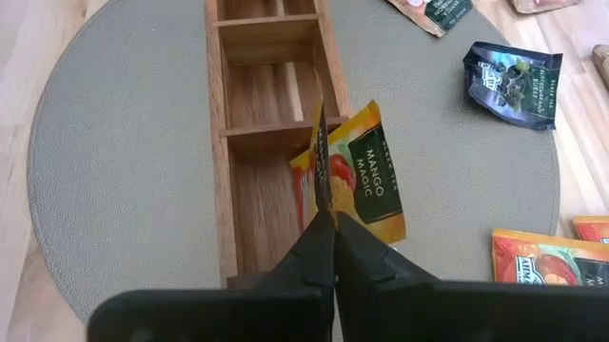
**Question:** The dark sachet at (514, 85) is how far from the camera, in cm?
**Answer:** 23.7

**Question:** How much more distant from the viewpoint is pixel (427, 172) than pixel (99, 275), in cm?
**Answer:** 3.7

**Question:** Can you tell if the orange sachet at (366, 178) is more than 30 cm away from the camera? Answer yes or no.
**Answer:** No.

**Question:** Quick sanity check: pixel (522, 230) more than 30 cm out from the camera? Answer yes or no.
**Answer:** No.

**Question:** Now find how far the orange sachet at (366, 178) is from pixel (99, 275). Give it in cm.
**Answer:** 16.6

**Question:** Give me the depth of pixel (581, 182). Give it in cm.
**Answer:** 22.2

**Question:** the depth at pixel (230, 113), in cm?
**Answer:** 20.4

